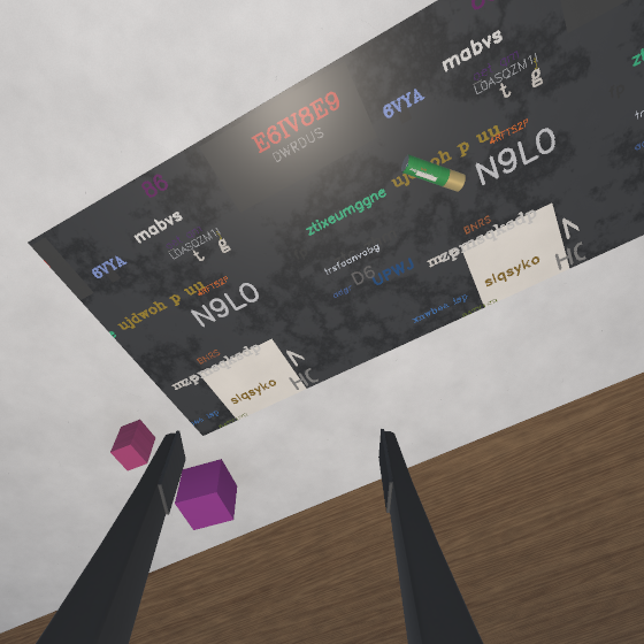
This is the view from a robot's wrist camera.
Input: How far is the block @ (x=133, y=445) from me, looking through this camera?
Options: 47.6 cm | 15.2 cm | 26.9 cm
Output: 47.6 cm
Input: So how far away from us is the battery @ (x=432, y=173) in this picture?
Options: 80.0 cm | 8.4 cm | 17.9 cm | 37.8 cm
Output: 37.8 cm
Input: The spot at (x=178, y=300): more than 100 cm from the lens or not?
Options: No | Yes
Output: No
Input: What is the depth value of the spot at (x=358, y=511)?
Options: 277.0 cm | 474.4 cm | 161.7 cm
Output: 161.7 cm
